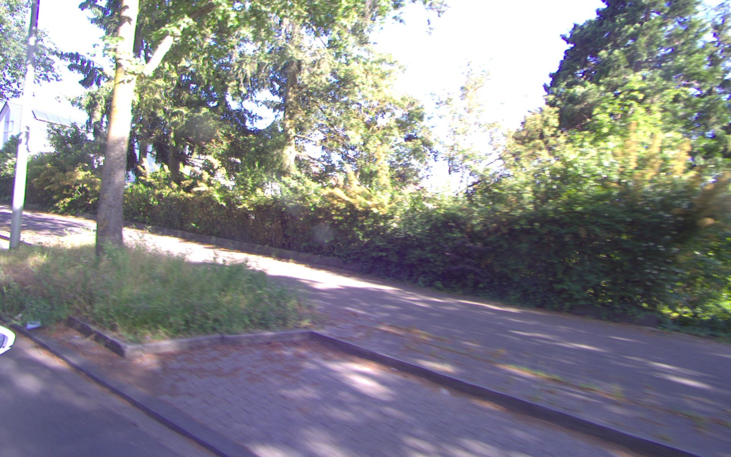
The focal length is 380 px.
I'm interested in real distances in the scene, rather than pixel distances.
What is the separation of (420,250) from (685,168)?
17.0 feet

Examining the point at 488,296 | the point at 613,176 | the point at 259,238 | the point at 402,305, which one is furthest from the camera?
the point at 259,238

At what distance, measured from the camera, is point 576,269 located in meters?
7.31

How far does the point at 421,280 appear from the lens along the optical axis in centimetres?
894

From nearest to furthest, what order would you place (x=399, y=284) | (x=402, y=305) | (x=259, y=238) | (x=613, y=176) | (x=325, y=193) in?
(x=402, y=305) → (x=613, y=176) → (x=399, y=284) → (x=325, y=193) → (x=259, y=238)

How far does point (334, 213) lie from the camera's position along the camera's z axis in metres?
10.0

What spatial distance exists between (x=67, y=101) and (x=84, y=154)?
13.9 feet

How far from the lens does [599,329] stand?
6400 mm

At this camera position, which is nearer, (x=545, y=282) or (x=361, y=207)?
(x=545, y=282)

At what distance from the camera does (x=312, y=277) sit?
8611 millimetres

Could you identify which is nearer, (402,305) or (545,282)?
(402,305)

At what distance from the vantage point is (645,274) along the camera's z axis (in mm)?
6977

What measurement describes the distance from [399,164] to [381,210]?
572 centimetres

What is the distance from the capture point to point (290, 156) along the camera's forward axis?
14201mm

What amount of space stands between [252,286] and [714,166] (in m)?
7.77

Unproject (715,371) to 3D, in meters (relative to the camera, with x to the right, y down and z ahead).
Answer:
(4.37, 1.60, 4.70)

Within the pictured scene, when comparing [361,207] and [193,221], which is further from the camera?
[193,221]

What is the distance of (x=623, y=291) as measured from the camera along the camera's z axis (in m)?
8.55

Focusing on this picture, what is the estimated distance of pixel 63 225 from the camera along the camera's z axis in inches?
566

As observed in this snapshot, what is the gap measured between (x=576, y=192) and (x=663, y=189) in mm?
1334

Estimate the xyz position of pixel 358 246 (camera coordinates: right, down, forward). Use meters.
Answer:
(-0.23, 0.22, 10.15)

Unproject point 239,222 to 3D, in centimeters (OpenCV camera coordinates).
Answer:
(-433, -53, 1271)

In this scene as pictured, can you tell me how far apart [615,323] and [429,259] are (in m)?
3.88
